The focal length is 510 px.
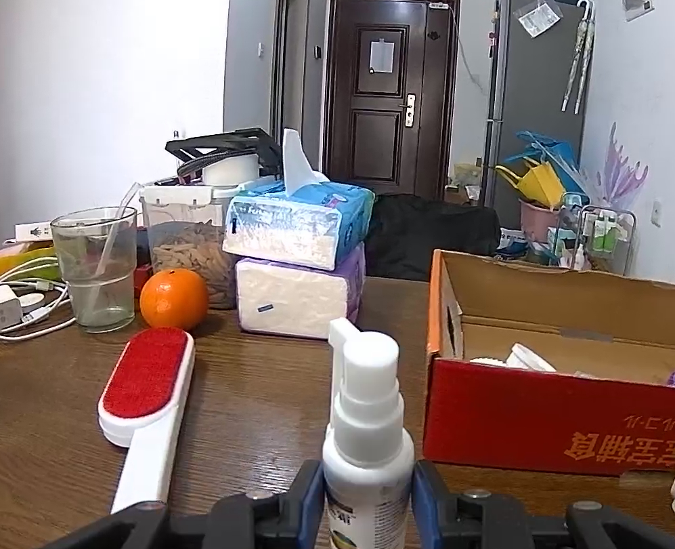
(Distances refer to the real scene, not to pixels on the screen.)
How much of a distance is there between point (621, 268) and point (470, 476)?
1.995 m

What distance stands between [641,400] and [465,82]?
4607 mm

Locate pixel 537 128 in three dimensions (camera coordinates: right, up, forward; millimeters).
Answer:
(1166, 905, 2783)

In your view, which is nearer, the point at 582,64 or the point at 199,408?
the point at 199,408

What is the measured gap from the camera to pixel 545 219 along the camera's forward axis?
8.026ft

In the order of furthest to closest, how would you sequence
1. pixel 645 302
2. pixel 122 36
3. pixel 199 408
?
1. pixel 122 36
2. pixel 645 302
3. pixel 199 408

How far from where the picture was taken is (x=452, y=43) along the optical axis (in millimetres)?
4258

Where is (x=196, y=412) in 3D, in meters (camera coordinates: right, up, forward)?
(-0.099, -0.093, 0.333)

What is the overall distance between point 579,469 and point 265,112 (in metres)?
3.349

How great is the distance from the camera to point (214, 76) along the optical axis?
2.559 m

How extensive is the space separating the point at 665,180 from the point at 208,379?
1844 mm

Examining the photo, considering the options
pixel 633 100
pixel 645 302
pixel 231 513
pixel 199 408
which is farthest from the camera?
pixel 633 100

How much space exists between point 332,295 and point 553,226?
2.243m

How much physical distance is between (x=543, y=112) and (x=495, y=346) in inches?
108.16

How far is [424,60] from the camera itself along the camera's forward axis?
4.366 m

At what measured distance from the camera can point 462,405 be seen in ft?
0.875

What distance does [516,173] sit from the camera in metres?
2.691

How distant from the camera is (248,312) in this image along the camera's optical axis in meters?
0.446

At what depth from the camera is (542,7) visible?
252.8 cm

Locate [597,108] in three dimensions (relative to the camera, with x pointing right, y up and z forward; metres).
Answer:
(1.401, 0.968, 2.437)

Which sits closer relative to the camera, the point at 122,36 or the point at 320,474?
the point at 320,474

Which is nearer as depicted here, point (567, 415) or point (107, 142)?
point (567, 415)

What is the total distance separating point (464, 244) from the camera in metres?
1.684
